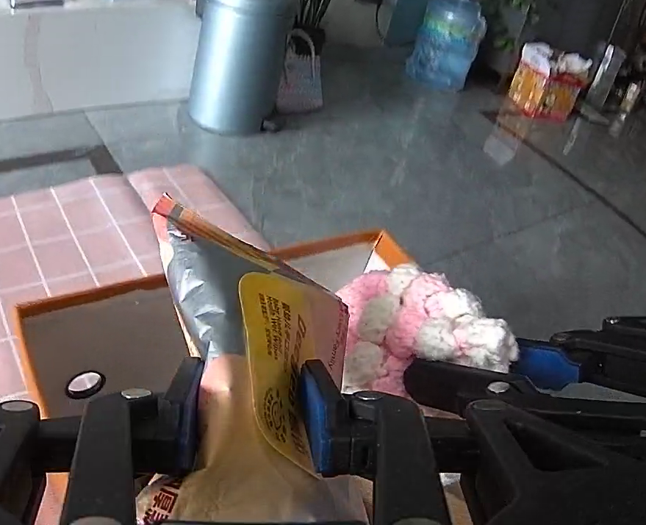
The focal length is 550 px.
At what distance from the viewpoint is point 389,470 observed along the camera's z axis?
77 mm

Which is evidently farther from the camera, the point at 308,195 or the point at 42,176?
the point at 308,195

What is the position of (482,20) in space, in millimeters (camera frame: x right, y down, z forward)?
(704, -1015, 2110)

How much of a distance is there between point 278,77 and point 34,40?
2.175 feet

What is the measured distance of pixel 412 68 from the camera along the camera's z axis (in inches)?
89.67

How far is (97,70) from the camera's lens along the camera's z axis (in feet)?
4.282

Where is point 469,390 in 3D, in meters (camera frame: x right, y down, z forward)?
(0.051, 0.044, 0.180)

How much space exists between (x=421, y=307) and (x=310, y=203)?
43.68 inches

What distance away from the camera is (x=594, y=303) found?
1.321 meters

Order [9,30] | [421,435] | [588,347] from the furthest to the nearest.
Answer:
[9,30] → [588,347] → [421,435]

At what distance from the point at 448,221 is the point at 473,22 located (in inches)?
45.88

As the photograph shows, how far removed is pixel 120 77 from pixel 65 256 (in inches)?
45.95

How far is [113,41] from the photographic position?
1.283 meters

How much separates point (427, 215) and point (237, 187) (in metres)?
0.495

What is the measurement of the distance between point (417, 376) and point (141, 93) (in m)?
1.456

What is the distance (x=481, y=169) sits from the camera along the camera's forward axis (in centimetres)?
172.3

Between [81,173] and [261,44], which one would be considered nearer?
[81,173]

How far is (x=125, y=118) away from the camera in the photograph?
1.393 meters

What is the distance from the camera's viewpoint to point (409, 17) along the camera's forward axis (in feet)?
7.291

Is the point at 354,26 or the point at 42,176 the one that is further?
the point at 354,26

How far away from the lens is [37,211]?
405 millimetres

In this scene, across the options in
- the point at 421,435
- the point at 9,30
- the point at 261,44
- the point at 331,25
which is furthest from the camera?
the point at 331,25

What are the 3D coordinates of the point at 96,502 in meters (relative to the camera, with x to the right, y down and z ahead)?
(-0.029, 0.032, 0.063)
